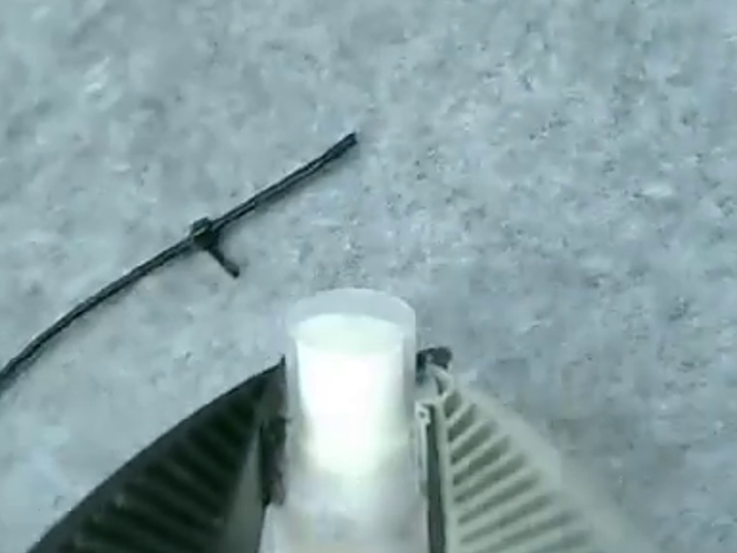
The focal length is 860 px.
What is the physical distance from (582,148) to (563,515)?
0.079 metres

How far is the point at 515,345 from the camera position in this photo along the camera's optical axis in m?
0.177

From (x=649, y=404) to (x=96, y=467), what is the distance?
121 mm

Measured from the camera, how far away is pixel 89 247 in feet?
0.546

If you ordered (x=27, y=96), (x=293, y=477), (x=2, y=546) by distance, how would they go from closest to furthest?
(x=293, y=477) → (x=27, y=96) → (x=2, y=546)

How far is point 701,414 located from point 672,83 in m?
0.073

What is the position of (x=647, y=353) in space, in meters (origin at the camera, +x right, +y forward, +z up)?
(0.057, 0.178, -0.016)

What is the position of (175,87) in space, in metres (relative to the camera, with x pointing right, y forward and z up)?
(-0.034, 0.151, 0.033)

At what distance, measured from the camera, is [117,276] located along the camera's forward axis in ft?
0.556

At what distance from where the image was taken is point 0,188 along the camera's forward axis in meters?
0.161

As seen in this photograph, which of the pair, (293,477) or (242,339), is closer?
(293,477)

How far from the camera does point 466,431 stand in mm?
118

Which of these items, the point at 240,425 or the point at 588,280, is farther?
the point at 588,280

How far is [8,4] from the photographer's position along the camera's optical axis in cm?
14.4

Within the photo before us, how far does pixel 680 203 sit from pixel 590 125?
0.94 inches

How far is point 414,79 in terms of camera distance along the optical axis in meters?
0.151

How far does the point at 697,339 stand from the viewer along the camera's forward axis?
177mm

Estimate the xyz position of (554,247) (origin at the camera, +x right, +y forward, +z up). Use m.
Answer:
(0.036, 0.167, 0.006)

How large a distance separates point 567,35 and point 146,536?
105 mm

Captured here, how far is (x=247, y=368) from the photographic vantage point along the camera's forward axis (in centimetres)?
18.0

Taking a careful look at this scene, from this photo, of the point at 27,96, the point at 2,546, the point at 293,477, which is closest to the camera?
the point at 293,477

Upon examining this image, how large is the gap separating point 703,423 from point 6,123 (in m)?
0.152
